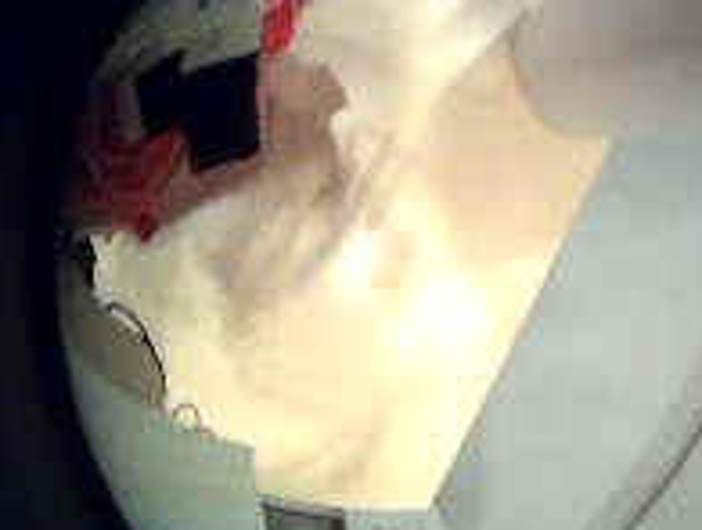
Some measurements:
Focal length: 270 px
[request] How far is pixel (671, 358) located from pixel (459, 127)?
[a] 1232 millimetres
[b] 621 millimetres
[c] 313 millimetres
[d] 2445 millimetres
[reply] b
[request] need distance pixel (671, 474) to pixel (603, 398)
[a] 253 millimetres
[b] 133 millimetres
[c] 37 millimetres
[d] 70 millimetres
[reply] a
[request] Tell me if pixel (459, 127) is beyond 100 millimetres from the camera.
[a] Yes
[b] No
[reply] a
